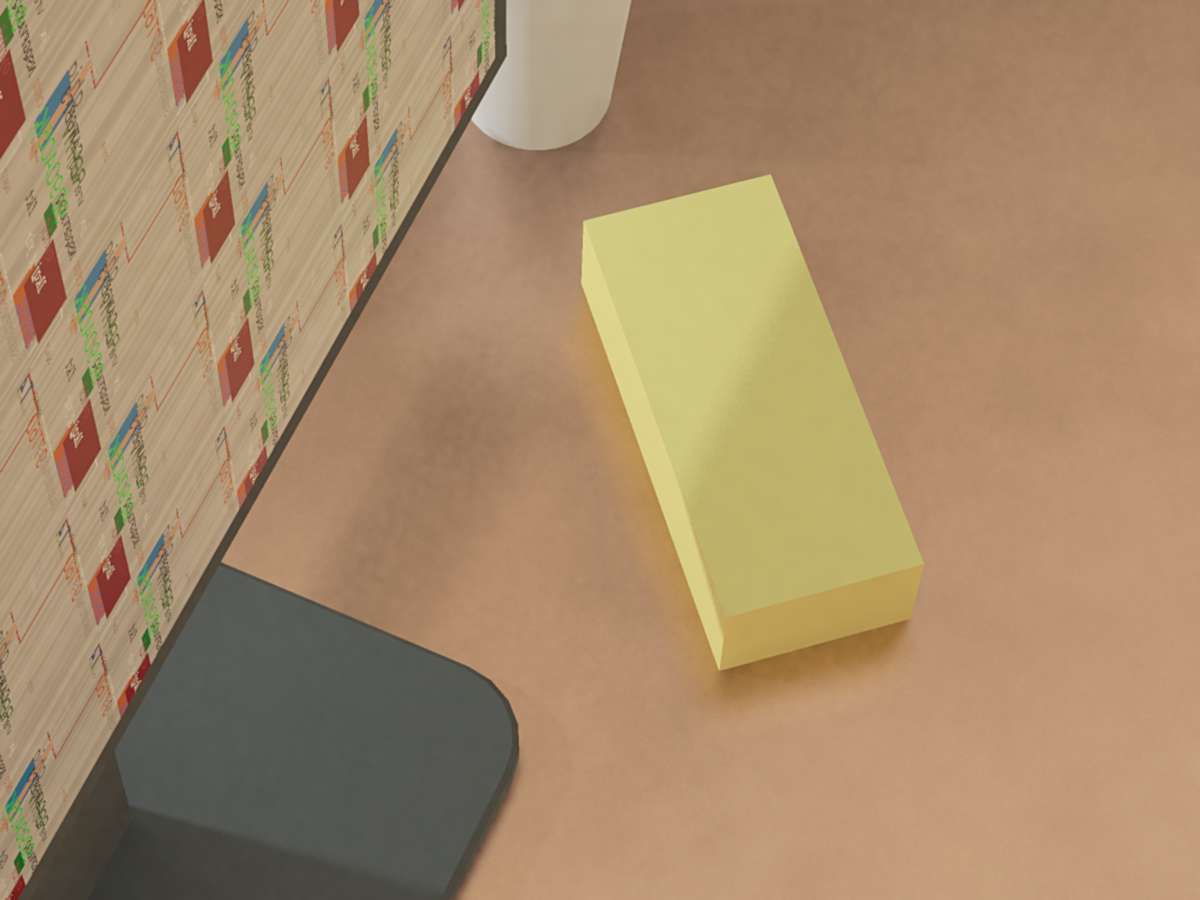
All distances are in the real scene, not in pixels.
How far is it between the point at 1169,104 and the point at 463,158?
0.744ft

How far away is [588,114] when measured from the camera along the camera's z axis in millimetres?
1043

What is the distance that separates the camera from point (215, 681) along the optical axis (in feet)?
3.121

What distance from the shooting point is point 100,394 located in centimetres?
73.6

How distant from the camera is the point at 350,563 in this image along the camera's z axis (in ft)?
3.219

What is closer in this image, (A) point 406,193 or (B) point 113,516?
(B) point 113,516

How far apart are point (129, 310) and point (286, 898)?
0.244m

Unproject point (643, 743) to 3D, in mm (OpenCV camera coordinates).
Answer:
(13, 84, 956)

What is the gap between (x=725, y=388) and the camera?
0.971 metres

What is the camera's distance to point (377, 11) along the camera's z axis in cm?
82.2

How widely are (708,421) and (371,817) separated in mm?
150

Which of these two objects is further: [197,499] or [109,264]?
[197,499]

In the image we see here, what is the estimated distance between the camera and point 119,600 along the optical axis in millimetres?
807

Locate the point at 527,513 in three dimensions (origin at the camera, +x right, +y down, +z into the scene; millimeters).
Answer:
(-22, 19, 990)

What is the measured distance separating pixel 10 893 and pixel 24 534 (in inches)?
5.09

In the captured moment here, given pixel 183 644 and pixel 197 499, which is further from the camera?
pixel 183 644

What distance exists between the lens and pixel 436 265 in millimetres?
1031

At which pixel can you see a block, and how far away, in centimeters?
(748,422), 96.6 centimeters
